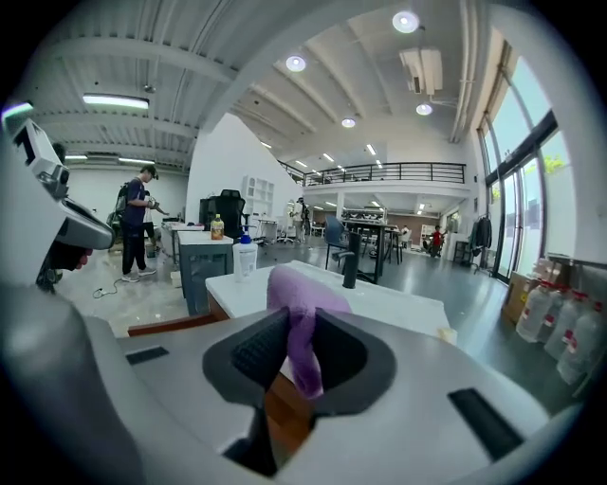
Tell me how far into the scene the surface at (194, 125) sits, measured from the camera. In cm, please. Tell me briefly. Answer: The distance between the lens and the surface at (194, 125) is 212.5 centimeters.
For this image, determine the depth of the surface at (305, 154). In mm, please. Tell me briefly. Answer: From the viewpoint of this photo, the surface at (305, 154) is 7837 millimeters away.
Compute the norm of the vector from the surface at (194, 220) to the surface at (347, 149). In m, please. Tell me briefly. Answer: Between the surface at (194, 220) and the surface at (347, 149), the distance is 7.304 meters.
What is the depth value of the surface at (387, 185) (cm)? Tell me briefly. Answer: The surface at (387, 185) appears at a camera distance of 506.5 centimeters.
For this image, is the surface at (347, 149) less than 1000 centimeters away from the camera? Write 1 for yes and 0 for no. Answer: 1
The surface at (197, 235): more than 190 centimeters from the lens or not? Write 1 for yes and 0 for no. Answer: 0
